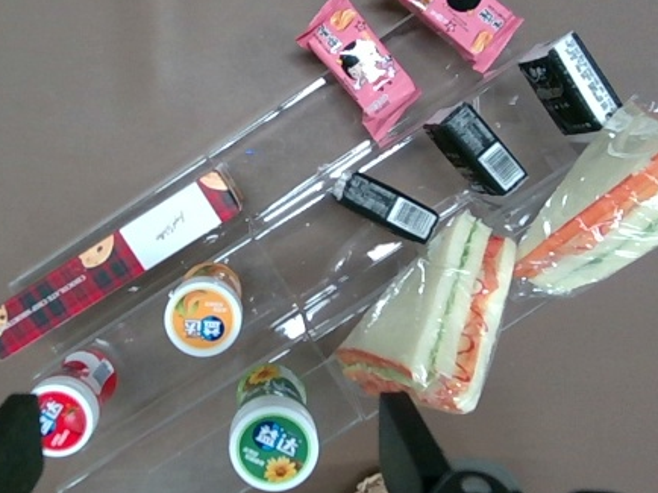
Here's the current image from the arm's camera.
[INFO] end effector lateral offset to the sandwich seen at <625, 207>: Right: 23.7 centimetres.
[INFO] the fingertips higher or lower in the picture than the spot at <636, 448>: Higher.
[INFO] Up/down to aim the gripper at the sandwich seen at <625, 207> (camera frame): Up.
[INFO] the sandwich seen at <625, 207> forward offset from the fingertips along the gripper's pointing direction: 20.5 centimetres.
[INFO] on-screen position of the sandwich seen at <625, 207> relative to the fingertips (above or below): Above.
